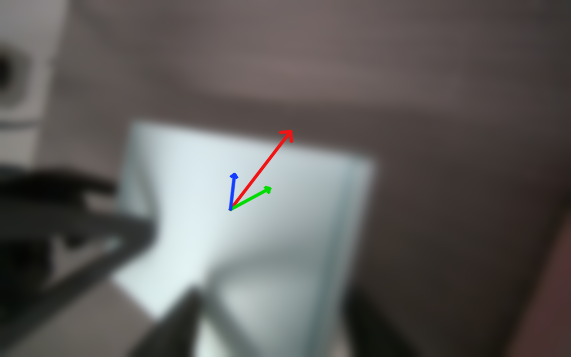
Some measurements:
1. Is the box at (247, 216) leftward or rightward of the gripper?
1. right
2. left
2. left
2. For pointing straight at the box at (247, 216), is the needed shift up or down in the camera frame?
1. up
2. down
1. up
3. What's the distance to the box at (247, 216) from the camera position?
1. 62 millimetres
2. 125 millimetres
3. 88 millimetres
3. 88 millimetres
